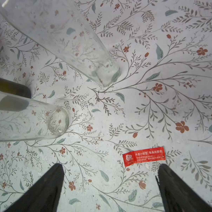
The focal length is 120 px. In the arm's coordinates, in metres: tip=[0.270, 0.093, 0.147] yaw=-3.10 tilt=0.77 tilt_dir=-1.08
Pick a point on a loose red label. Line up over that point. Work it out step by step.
Loose red label: at (144, 155)
Spot straight below the gripper: (140, 148)
Error right in the picture ≈ 0.008 m
Error up in the picture ≈ -0.011 m
Picture right, in the arm's axes = (cos(yaw), sin(yaw)) = (cos(-3.10), sin(-3.10)) = (-0.999, -0.042)
Picture up, in the arm's axes = (-sin(yaw), cos(yaw)) = (0.042, -0.999)
Move = error right × picture right + error up × picture up = 0.008 × (-0.999, -0.042) + (-0.011) × (0.042, -0.999) = (-0.008, 0.011) m
New position = tip + move = (0.270, 0.093) + (-0.008, 0.011) = (0.262, 0.104) m
Length of the move = √((-0.008)² + 0.011²) = 0.014 m
Lined up to begin with (within 0.02 m)? 0.014 < 0.02, so yes
